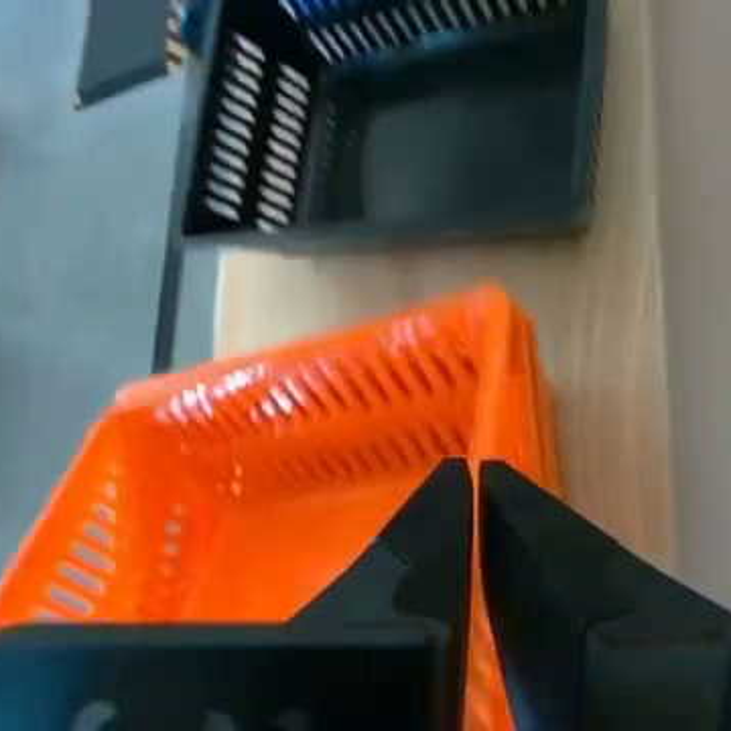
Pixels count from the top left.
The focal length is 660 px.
finger alignment to the black basket located at (396, 130): left by 0.7 inches and up by 2.2 inches
the orange basket located at (256, 455) fingertip range: 5.7 inches
forward distance from fingertips along the approach axis to the black basket located at (396, 130): 8.5 inches
